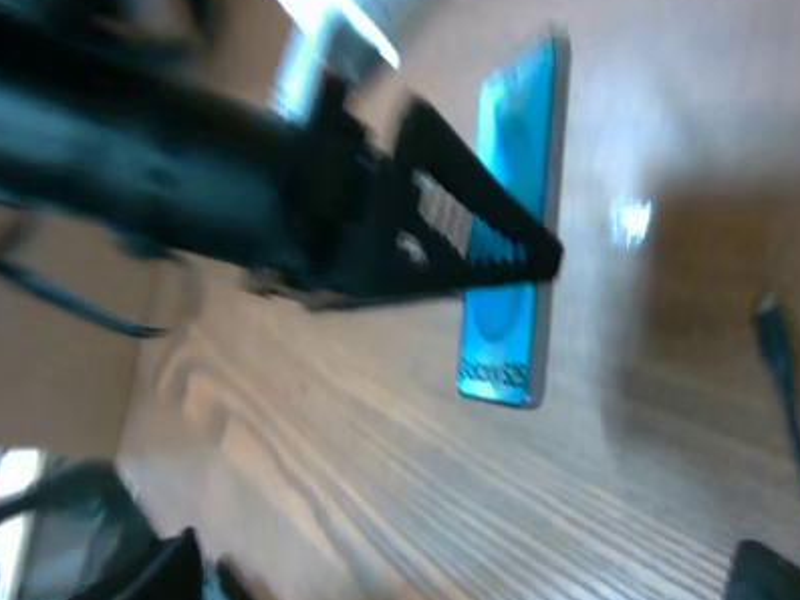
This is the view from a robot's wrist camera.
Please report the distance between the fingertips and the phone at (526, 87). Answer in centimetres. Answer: My estimate: 20.7 centimeters.
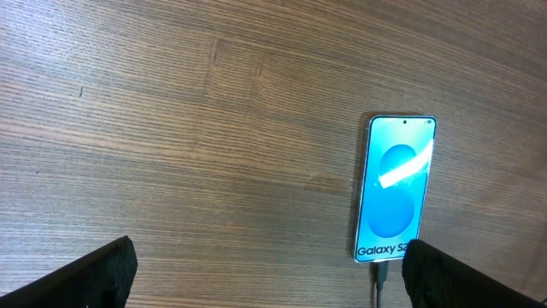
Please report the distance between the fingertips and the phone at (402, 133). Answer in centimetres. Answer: My estimate: 20.2 centimeters.
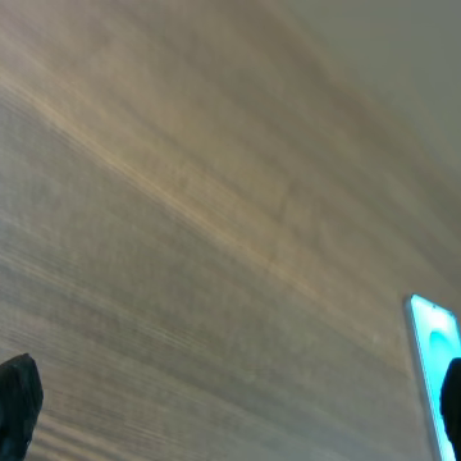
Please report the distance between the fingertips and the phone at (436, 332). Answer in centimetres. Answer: My estimate: 30.8 centimeters.
